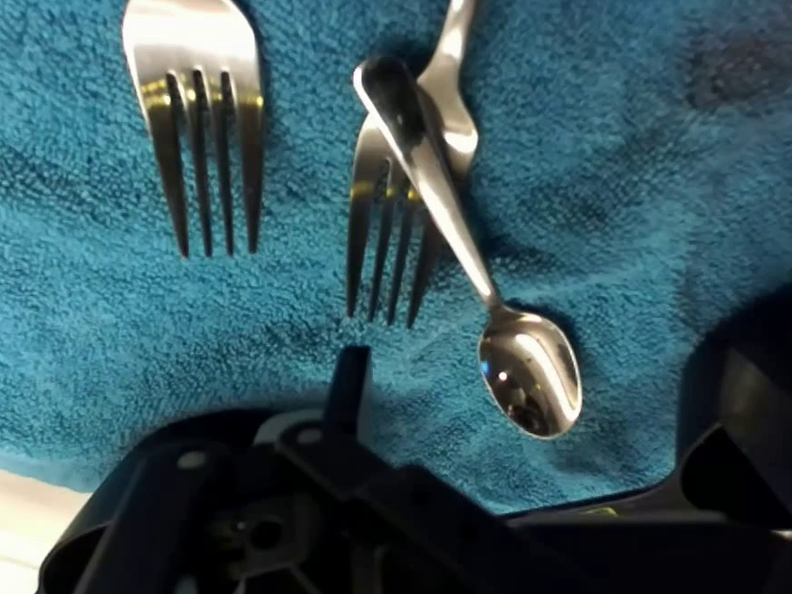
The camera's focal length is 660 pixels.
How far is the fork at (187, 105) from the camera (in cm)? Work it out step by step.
Real span ≈ 2.8 cm
Edge pixels: (143, 113), (263, 93)
Span in the image = √((263 - 143)² + (113 - 93)²) = 122 px
Distance from the camera = focal length × real span / span in the image = 660 × 2.8 / 122 = 15.1 cm
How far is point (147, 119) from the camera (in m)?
0.156
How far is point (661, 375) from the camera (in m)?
0.219
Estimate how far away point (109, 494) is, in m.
0.206
